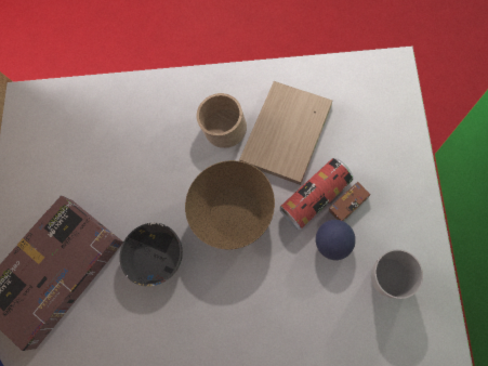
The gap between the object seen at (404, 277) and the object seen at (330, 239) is 4.0 centimetres.
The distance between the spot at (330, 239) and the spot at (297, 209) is 7.6 centimetres.
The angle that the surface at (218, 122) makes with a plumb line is 90°.
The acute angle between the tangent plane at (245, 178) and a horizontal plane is 63°.
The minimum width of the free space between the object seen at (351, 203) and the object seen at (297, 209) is 0.6 centimetres.
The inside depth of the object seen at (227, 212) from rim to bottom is 7.0 centimetres.
